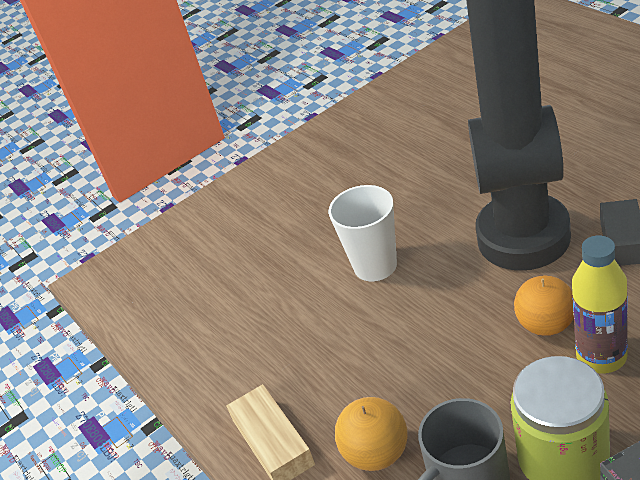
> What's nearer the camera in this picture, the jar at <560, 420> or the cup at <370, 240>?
The jar
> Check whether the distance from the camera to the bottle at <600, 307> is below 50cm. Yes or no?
No
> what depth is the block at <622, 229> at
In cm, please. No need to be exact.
Approximately 108cm
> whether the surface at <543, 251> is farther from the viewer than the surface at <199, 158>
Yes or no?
No
